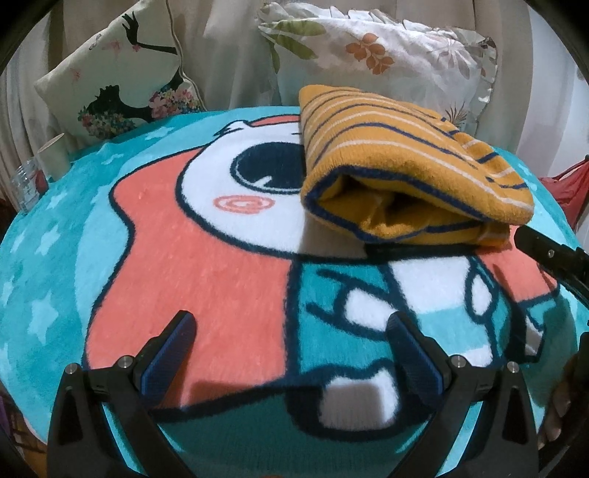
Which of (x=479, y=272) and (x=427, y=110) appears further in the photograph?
(x=427, y=110)

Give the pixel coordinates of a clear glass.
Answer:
[28, 184]

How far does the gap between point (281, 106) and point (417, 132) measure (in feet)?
1.119

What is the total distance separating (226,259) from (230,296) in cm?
2.6

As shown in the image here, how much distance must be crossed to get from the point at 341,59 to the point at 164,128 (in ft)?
1.058

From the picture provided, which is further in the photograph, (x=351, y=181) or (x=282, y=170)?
(x=282, y=170)

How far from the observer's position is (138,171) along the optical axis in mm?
218

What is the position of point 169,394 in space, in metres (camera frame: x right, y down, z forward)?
(-0.060, 0.072, 0.081)

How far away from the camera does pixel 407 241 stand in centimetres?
13.4

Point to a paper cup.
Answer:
(55, 154)

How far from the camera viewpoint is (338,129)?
11.6cm

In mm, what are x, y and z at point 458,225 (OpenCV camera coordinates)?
(111, -14, 122)

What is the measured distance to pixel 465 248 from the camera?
14.1 centimetres

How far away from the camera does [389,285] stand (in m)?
0.123

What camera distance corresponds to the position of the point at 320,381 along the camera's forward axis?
0.296ft

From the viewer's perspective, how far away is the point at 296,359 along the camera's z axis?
9.7 cm

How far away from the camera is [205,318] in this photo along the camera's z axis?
0.110 m

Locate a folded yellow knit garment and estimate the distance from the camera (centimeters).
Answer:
(401, 162), 9.1 centimeters

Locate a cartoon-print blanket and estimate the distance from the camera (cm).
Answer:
[184,235], 14.8 cm

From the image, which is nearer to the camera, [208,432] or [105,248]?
[208,432]

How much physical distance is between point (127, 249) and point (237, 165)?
0.423 ft
